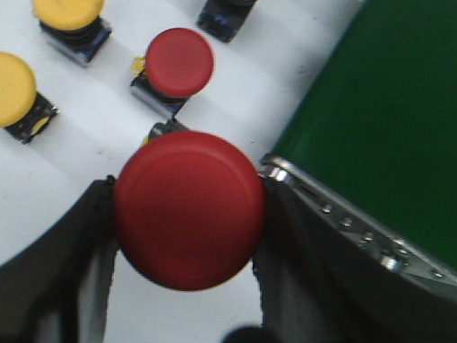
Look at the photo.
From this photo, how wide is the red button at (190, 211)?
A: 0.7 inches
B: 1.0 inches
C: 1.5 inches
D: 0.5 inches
C
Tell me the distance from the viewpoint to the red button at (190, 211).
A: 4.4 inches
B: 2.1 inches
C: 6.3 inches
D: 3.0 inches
A
